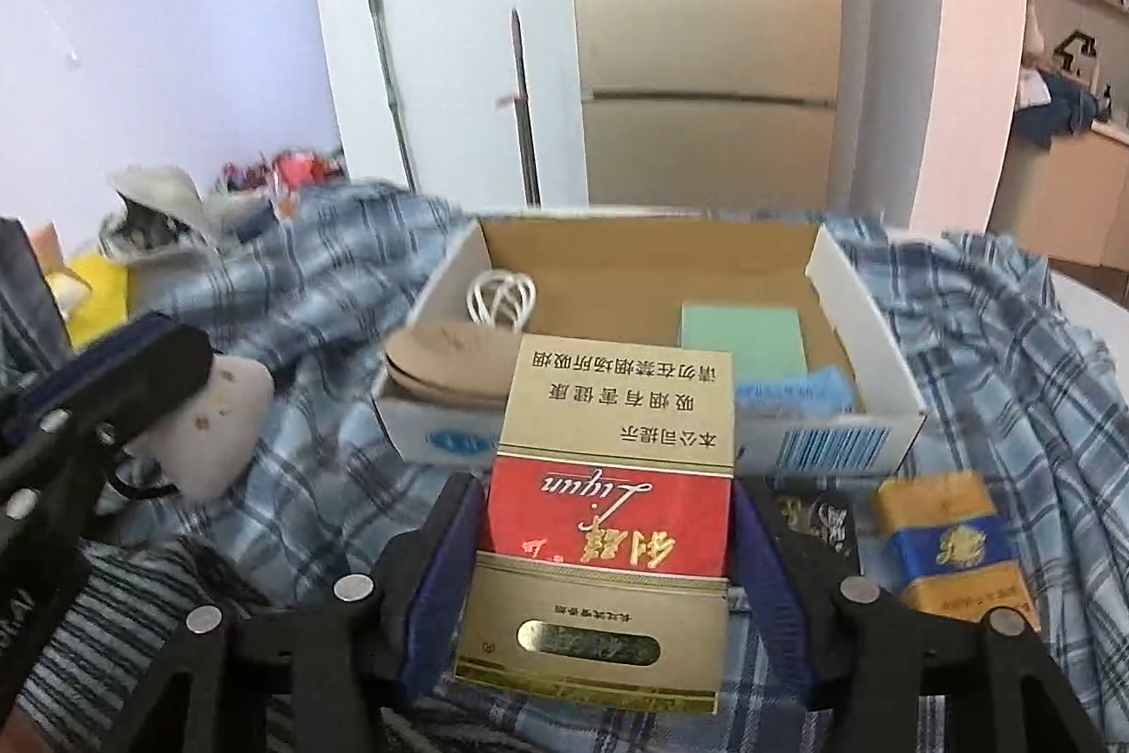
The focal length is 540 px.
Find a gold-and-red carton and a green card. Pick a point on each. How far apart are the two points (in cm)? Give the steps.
Gold-and-red carton: at (599, 588), depth ~ 10.3 cm
Green card: at (764, 341), depth ~ 28.7 cm
Offset in the image plane ~ 10.5 cm
Depth offset = 28.7 - 10.3 = 18.4 cm
Total distance = sqrt(offset in the image plane**2 + depth offset**2) = sqrt(10.5**2 + 18.4**2) = 21.2 cm
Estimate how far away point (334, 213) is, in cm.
40.8
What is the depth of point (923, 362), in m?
0.28
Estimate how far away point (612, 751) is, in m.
0.13
